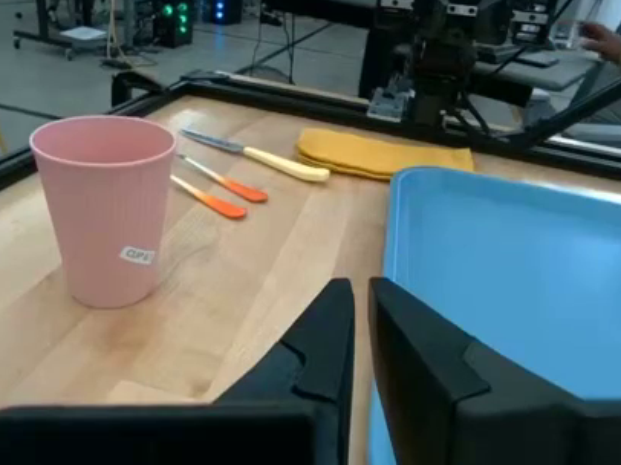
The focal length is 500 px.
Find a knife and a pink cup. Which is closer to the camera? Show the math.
Knife: pixel (309, 173), depth ≈ 54.0 cm
Pink cup: pixel (109, 181), depth ≈ 27.6 cm
Comparison: 27.6 < 54.0
Answer: pink cup
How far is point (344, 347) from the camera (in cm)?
7.3
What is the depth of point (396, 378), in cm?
8.2
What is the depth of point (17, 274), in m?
0.340
